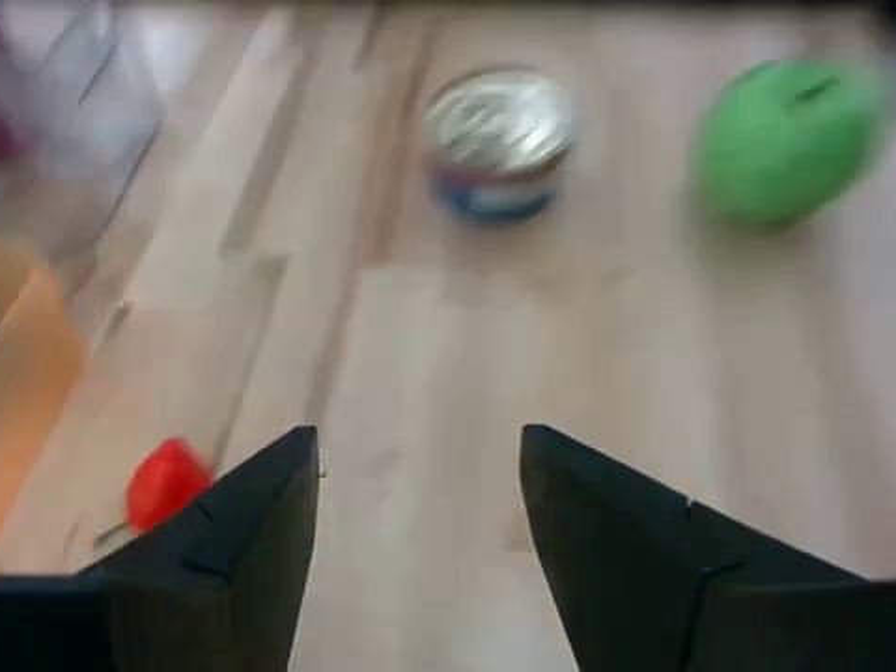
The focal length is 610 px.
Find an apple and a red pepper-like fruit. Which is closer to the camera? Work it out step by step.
Apple: at (786, 146), depth ≈ 28.5 cm
Red pepper-like fruit: at (172, 476), depth ≈ 24.2 cm
Depths: 24.2 < 28.5
Answer: red pepper-like fruit
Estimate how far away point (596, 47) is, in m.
0.437
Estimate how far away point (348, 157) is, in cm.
39.1
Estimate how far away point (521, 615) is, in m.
0.236
